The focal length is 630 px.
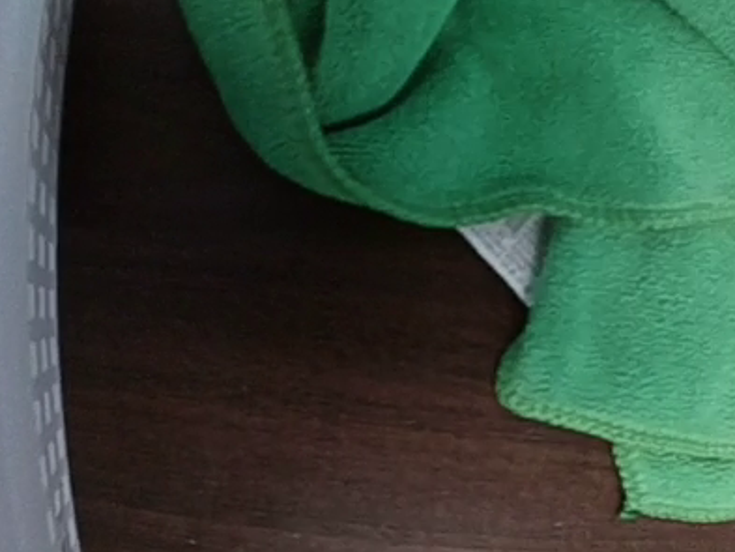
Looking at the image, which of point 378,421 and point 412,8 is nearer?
point 412,8

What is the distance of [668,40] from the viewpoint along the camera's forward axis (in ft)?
0.439

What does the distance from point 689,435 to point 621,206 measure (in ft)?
0.220

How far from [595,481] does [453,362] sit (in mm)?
54

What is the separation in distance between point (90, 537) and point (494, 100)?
0.508ft

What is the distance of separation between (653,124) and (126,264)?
136 mm

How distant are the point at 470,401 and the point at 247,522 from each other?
66 millimetres

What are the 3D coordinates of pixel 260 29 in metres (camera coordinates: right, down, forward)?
(-0.024, -0.055, 0.133)

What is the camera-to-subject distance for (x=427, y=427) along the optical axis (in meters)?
0.156

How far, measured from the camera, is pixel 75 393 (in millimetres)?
150

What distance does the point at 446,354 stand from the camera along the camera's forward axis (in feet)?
0.518

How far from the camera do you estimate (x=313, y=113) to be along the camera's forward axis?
132mm

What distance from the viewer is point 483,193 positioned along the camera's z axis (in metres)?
0.151

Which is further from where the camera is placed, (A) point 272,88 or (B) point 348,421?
(B) point 348,421

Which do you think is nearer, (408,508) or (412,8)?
(412,8)

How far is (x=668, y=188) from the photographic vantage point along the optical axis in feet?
0.473

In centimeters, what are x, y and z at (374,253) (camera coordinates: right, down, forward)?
(0.2, -0.6, 15.8)

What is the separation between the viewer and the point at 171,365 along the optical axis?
15.2 centimetres

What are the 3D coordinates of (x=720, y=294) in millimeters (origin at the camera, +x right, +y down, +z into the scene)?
(95, 5, 152)

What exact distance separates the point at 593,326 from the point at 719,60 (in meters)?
0.076

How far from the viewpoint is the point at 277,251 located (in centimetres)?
15.6
